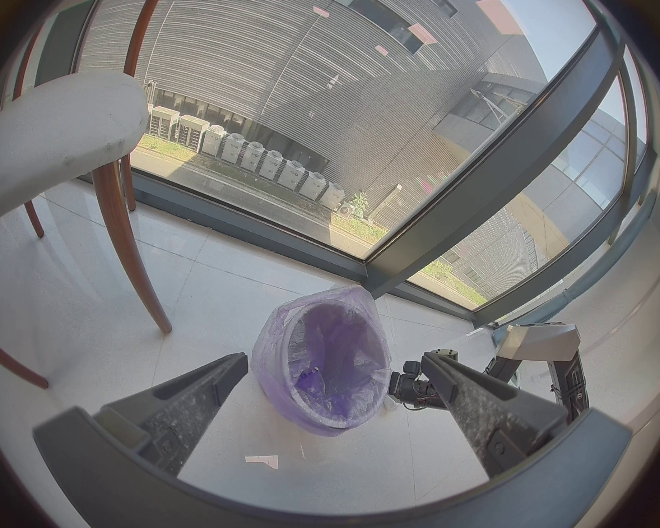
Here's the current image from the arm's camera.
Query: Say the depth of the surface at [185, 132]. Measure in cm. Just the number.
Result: 39
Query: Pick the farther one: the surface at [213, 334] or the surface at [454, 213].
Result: surface at [454, 213]
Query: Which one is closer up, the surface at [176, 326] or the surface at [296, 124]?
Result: surface at [176, 326]
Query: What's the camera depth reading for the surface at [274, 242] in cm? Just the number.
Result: 60
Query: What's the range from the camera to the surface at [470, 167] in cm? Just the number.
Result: 48
